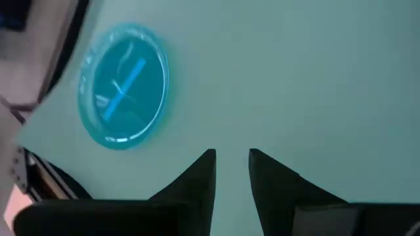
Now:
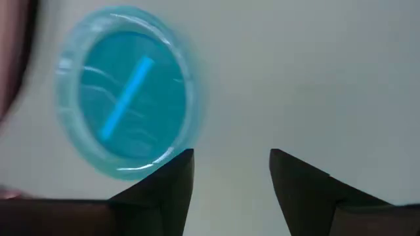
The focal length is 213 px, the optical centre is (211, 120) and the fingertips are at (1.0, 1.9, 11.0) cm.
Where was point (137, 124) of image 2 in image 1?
[129, 107]
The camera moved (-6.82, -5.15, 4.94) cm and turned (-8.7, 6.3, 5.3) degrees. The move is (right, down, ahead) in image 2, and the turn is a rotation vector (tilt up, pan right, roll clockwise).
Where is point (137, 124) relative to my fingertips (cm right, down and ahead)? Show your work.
In image 1: (129, 107)
Lens distortion: small
Without the rotation = (129, 107) rotated by (8.7, -6.3, -5.3) degrees = (96, 82)
Disparity in y = 82 - 124 = -42 px
Pixels from centre = 82 - 120 = -38 px
Depth = (focal length * move down - pixels from centre * move ahead) / disparity = (213 * (-5.15) - (-38) * 4.94) / (-42) = (-1096.95 - (-187.72)) / (-42) = -909.23 / (-42) = 21.6 cm
Right of the camera = (x - centre x) * depth / focal length = (137 - 211) * 21.6 / 213 = -7.5 cm
Down from the camera = (y - centre y) * depth / focal length = (124 - 120) * 21.6 / 213 = 0.4 cm
From the fingertips = (right, down, depth) - fingertips = (-7.5, 0.4, 21.6) - (1.0, 1.9, 11.0) = (-8.5, -1.5, 10.6) cm
Would closing now pinch that exact spot? no
